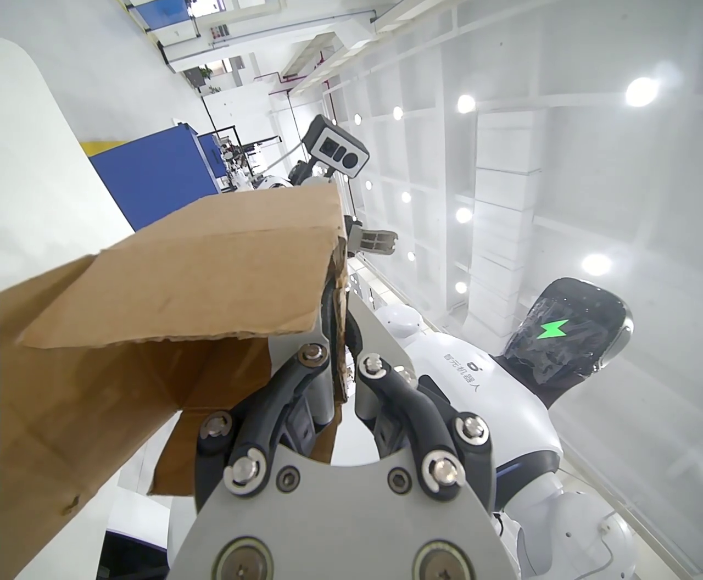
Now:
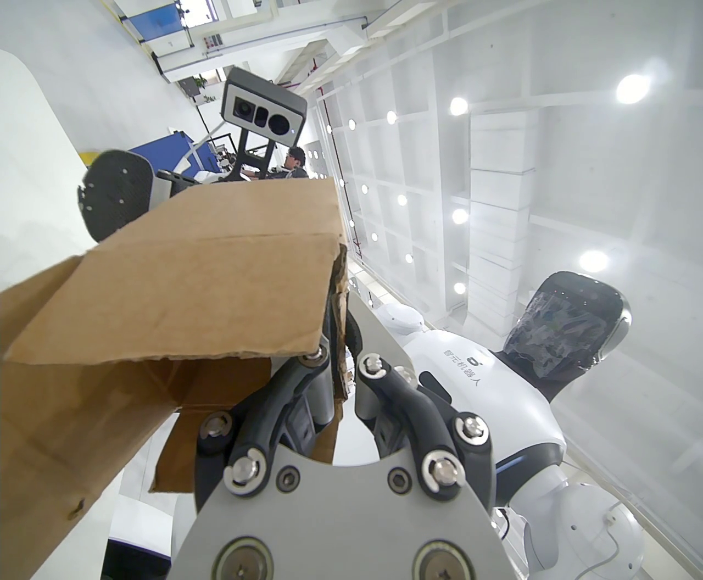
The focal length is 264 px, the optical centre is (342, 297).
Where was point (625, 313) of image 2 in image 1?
[627, 322]
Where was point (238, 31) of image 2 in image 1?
[245, 21]
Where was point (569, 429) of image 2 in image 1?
[567, 432]
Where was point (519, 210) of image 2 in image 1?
[524, 211]
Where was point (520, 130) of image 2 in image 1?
[527, 130]
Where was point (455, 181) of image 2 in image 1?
[460, 180]
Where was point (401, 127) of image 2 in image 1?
[407, 123]
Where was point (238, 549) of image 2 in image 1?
on the gripper
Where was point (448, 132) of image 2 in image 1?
[455, 130]
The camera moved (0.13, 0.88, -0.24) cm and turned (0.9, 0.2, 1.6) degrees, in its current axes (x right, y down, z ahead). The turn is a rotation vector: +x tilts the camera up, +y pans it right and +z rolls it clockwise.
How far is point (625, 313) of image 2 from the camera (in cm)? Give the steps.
Same point in image 1: (627, 322)
Lens distortion: too large to triangulate
Depth: about 42.6 cm
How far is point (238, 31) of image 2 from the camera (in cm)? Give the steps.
Same point in image 1: (245, 21)
Lens distortion: too large to triangulate
Depth: about 450.1 cm
